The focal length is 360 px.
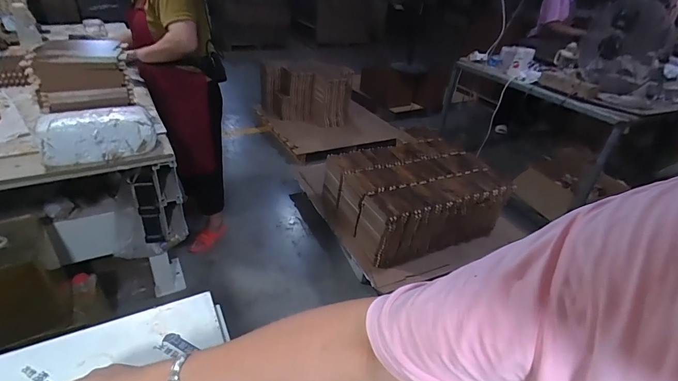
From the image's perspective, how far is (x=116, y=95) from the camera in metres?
1.03

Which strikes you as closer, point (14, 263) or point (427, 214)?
point (14, 263)

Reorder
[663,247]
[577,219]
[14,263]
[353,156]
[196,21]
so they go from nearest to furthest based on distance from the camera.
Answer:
[663,247] < [577,219] < [14,263] < [196,21] < [353,156]

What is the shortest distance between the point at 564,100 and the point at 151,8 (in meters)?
2.28

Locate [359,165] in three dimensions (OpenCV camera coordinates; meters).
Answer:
(0.131, -0.158, 2.332)

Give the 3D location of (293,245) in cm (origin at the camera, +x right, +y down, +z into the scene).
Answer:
(-26.9, 33.1, 216.1)

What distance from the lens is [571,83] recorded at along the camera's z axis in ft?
7.57

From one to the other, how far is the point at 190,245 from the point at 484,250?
1.73 m

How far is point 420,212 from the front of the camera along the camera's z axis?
5.916 ft

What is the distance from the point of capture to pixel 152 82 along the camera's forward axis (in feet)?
5.23

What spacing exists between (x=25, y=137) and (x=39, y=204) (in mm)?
396

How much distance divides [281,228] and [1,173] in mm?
1565

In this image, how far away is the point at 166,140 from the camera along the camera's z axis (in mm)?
1082

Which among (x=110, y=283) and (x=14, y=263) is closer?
(x=14, y=263)

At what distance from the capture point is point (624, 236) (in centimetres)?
18.0

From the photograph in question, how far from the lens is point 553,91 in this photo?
2.34 m

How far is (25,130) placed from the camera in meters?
1.03

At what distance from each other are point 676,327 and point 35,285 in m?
1.48

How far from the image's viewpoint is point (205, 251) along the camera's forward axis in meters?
2.03

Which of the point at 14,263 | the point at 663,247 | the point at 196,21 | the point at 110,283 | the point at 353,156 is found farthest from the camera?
the point at 353,156

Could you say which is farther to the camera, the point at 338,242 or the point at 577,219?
the point at 338,242

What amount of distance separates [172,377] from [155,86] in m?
1.58

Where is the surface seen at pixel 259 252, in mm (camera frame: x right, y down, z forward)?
(-461, 362, 2107)
